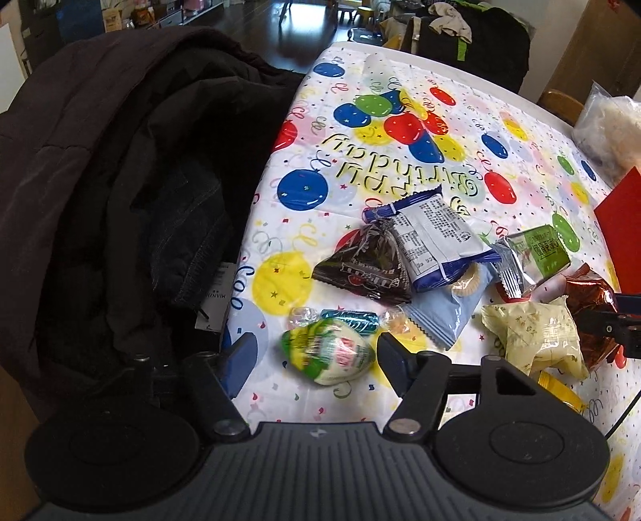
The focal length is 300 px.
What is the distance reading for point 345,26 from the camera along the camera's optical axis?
2506mm

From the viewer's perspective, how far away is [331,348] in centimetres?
15.5

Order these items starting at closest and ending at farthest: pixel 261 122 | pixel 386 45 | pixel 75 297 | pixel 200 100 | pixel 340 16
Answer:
pixel 75 297 → pixel 200 100 → pixel 261 122 → pixel 386 45 → pixel 340 16

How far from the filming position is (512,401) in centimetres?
6.1

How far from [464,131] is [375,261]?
27.3cm

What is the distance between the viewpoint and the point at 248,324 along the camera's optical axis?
17.2 centimetres

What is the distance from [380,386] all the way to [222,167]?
361mm

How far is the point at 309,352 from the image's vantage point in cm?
15.4

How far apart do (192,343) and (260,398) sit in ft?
1.11

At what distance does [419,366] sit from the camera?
0.10 metres

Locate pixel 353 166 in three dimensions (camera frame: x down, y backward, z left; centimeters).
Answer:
(-8.7, -24.8, -3.1)

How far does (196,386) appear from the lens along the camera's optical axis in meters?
0.08

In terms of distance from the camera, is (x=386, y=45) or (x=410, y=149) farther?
(x=386, y=45)

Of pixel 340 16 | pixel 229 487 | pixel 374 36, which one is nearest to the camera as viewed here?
pixel 229 487

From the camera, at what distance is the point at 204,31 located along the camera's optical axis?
0.728ft

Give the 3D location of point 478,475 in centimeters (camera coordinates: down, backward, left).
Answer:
(3.9, -4.1, -3.0)

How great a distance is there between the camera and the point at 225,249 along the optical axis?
1.570ft

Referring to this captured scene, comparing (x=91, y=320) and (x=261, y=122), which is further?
(x=261, y=122)

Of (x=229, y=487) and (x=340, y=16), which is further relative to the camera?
(x=340, y=16)

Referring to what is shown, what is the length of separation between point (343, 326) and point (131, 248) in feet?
0.53

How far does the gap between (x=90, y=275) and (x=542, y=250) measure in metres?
0.36

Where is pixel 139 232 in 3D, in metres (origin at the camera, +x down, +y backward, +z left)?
(-0.027, -0.199, 0.135)

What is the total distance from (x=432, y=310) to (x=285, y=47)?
2632mm
